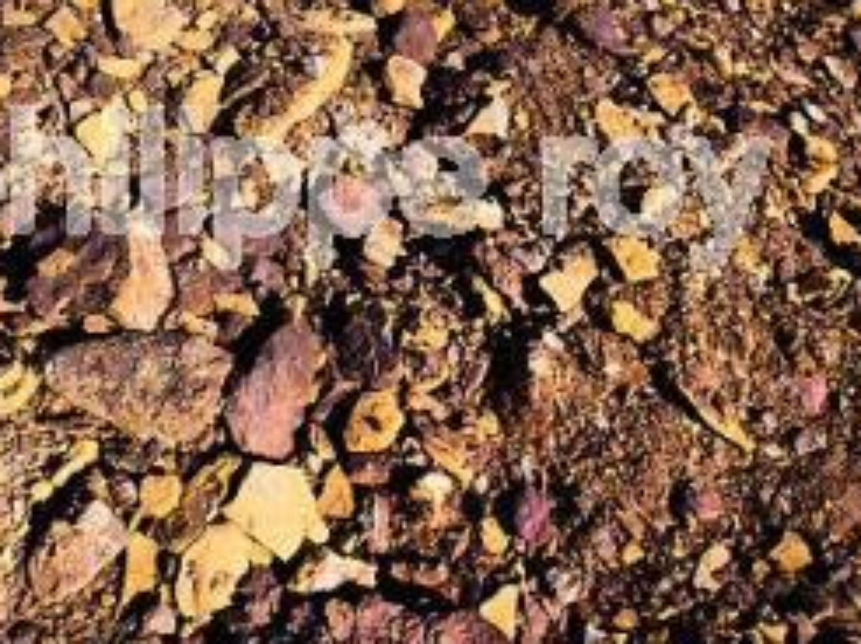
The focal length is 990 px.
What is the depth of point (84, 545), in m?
1.853
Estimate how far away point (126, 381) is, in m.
2.061
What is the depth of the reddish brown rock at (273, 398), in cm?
206.4
